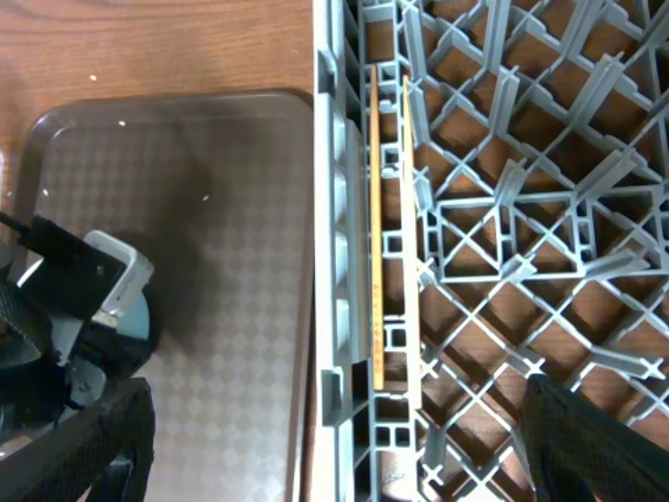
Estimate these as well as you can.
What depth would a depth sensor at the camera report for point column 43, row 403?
Roughly 25.2 cm from the viewpoint.
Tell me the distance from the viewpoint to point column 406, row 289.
It's 30.4 cm away.
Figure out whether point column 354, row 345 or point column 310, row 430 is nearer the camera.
Going with point column 354, row 345.
